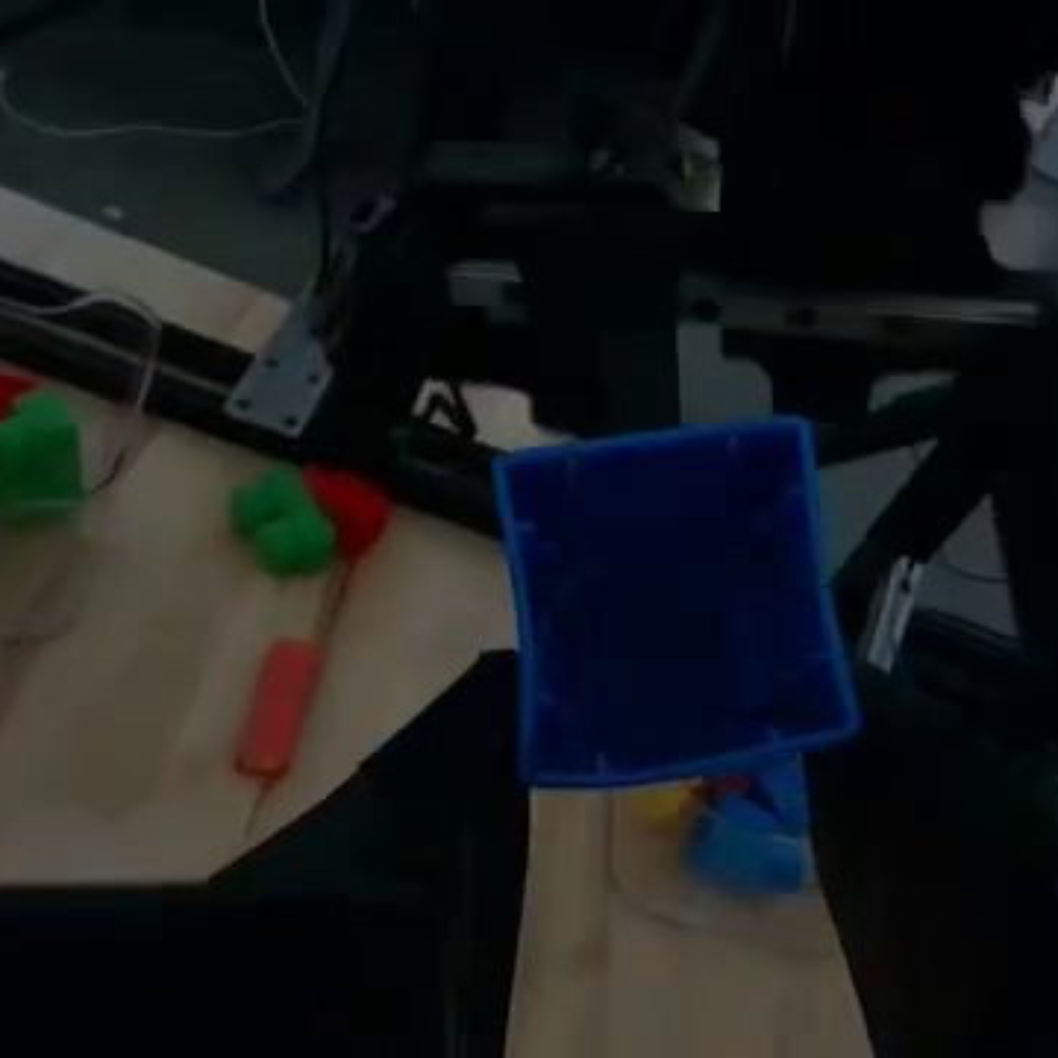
- The small blue block near (739, 853) is staying where it is; to get the larger blue block near (680, 583) there, must it go farther from the camera or closer to it?
- Farther.
- Would the gripper, opening to 7 cm, be wide enough for the small blue block near (739, 853)? (Y/N)
- Y.
- From the small blue block near (739, 853), which vertical direction in the image leads to the larger blue block near (680, 583)? Say up or down.
- Up.
- Please say which way the small blue block near (739, 853) must be moved horizontally for it to be centred in this photo.
- Left.
